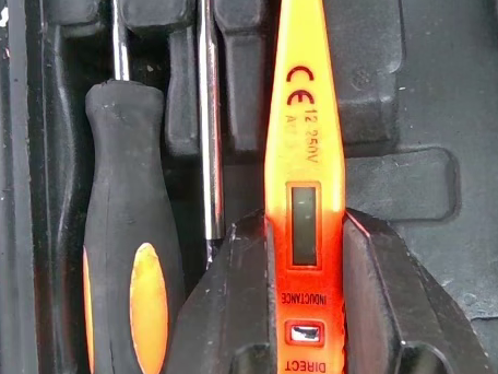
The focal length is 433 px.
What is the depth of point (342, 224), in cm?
9.3
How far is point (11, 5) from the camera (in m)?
0.098
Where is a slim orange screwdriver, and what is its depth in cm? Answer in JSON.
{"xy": [302, 211], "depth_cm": 9.2}
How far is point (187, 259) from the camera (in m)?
0.107
